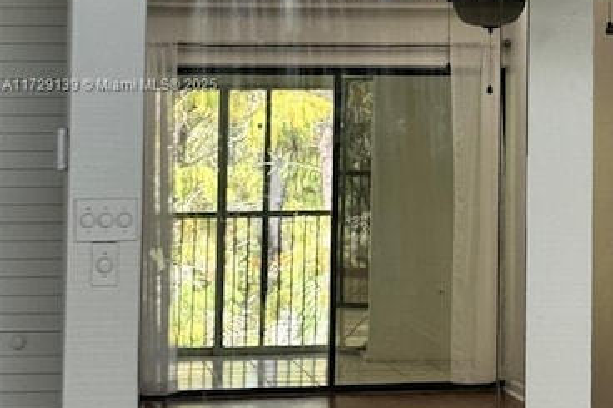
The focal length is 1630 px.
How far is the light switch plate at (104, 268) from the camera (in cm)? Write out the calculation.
Edge pixels: (104, 243), (104, 288)
Actual span ≈ 12.3 cm
Span in the image = 288 − 243 = 45 px
Depth = focal length × actual span ÷ span in the image = 1630 × 12.3 ÷ 45 = 445.5 cm
